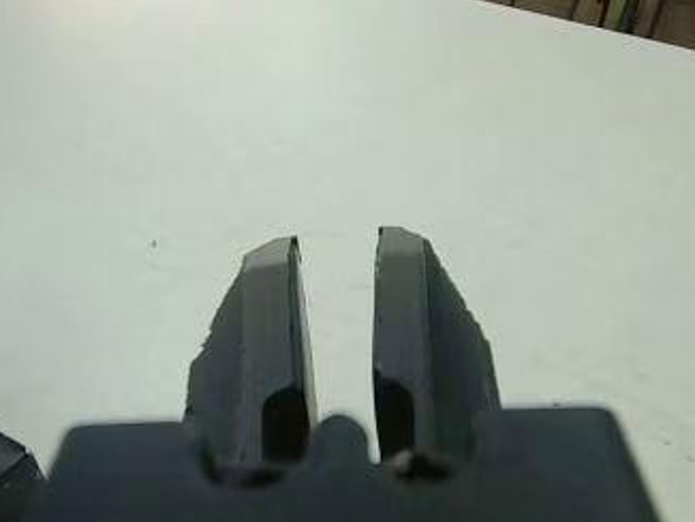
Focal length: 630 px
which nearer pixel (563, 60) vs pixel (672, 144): pixel (672, 144)
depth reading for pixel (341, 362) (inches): 9.6
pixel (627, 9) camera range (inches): 89.1
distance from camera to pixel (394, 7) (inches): 23.8
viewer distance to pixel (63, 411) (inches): 8.5
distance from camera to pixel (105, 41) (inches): 19.3
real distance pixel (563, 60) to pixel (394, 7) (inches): 6.8
